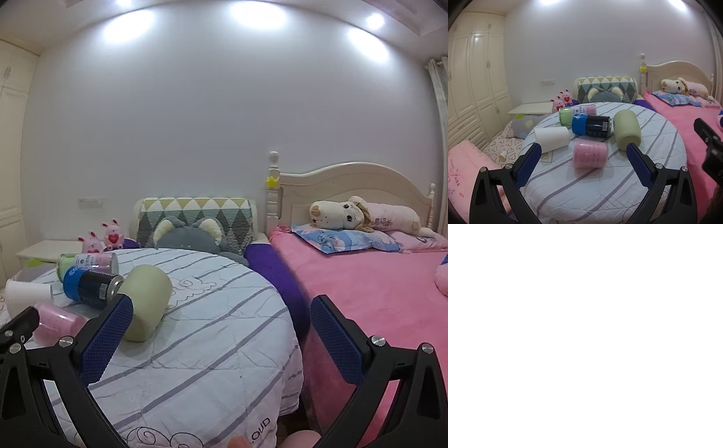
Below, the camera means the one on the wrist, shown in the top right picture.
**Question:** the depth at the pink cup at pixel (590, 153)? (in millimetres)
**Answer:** 187 millimetres from the camera.

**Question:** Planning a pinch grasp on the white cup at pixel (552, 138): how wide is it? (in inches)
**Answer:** roughly 2.3 inches

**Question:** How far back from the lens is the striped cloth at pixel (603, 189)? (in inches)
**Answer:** The depth is 6.1 inches.

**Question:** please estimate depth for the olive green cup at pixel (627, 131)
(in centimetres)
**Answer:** It's roughly 22.7 centimetres from the lens.

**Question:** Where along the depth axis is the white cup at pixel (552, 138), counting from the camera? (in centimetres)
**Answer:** Approximately 24.5 centimetres.

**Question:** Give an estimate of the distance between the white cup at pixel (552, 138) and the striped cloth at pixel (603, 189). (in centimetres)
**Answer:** Best guess: 16.3 centimetres.

